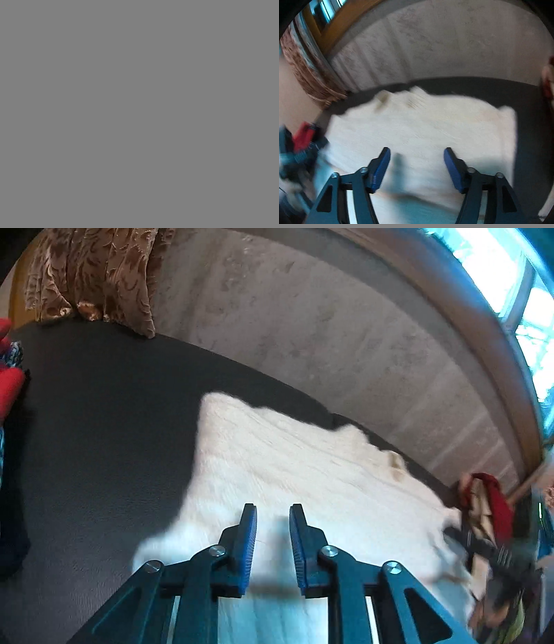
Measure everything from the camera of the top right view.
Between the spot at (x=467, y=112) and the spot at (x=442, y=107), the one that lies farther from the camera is the spot at (x=442, y=107).
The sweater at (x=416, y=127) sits 0.174 metres from the camera.
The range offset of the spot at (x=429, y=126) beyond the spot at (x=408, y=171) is 0.038 metres.
